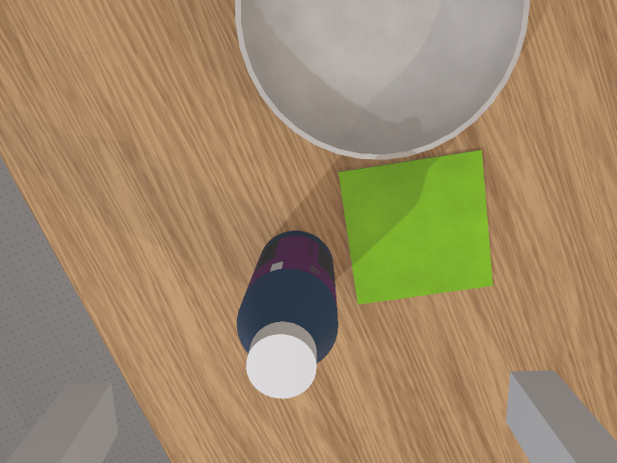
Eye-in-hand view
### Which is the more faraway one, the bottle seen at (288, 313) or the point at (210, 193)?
The point at (210, 193)

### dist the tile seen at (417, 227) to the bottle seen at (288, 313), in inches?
5.6 in

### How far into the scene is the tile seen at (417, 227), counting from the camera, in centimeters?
35.2 cm

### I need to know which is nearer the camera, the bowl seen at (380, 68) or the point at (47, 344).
The bowl seen at (380, 68)

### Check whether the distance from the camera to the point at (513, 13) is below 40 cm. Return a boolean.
True

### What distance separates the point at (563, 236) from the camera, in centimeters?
35.4 cm

